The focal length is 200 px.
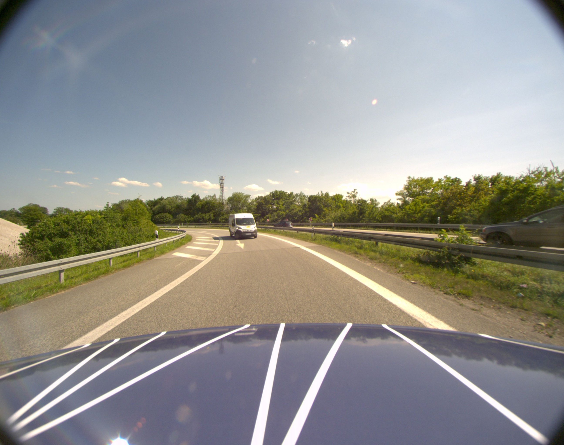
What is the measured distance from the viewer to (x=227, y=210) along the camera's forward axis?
7148 cm

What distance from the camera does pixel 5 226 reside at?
2262 centimetres

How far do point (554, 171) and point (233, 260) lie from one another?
23396mm

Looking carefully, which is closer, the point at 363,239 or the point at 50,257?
the point at 363,239

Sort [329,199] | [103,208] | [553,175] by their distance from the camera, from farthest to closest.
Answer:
[329,199]
[103,208]
[553,175]

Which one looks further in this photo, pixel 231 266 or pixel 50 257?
pixel 50 257

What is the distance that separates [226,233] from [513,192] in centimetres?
2954

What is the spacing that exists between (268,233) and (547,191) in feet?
73.6

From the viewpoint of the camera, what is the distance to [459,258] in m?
5.15

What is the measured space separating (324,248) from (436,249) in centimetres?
586

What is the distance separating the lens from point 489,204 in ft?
47.1

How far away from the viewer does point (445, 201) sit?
62.3ft

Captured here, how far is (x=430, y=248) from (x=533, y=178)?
18447 millimetres

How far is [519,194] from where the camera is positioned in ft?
43.0

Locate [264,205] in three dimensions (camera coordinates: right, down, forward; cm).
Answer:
(-534, -579, 5793)

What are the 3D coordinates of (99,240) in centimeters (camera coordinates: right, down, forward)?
(-1215, 106, 1312)

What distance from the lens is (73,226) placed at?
15105 mm

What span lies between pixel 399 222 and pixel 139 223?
26637mm

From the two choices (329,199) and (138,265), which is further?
(329,199)

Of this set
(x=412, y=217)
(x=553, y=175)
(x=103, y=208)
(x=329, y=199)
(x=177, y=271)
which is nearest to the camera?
(x=177, y=271)

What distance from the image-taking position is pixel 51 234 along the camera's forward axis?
14.1 m

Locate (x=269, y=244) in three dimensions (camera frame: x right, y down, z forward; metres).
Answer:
(-0.97, 1.42, 13.89)

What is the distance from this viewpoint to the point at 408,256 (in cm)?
760
